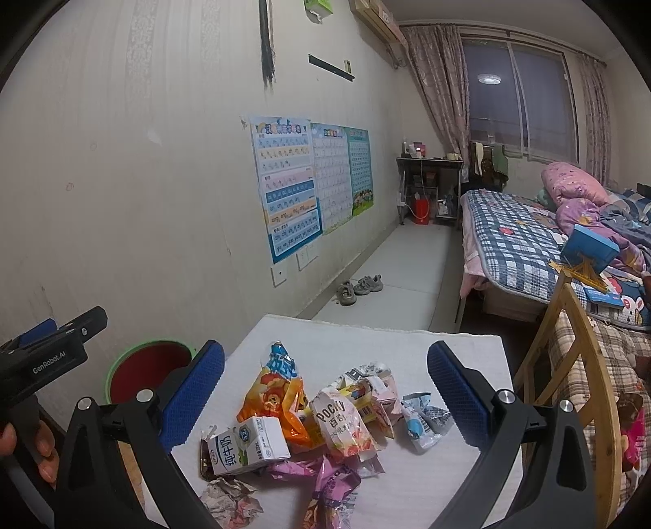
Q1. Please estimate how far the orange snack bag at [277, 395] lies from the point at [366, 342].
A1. 24 cm

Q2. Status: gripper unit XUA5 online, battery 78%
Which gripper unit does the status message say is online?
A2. XUA5

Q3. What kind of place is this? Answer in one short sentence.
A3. It looks like a lived-in bedroom with pale walls and a curtained window.

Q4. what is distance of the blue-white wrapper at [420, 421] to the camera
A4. 28 cm

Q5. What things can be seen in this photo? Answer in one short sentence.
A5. There is a pile of wrappers and a small carton on a table, two gripper arms, wall posters, a bed, a pair of shoes and a wooden chair.

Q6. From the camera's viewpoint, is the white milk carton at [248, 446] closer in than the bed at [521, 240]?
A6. yes

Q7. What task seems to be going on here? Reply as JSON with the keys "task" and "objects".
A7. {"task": "clearing up packaging with grippers", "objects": ["crumpled wrappers", "small carton"]}

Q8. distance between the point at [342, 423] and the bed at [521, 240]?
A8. 96 cm

